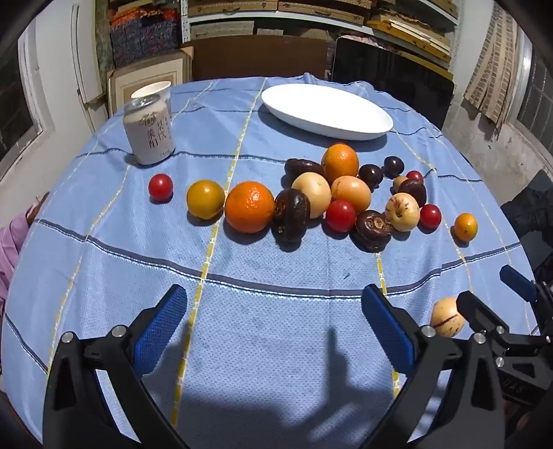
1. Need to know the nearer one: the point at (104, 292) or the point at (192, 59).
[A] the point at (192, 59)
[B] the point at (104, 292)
B
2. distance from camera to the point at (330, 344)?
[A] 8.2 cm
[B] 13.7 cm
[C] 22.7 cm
B
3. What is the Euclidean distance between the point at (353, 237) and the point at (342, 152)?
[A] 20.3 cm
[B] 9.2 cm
B
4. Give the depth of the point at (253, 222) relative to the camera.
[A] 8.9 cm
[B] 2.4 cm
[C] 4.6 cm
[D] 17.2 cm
D
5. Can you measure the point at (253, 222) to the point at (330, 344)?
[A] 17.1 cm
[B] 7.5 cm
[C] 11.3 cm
C
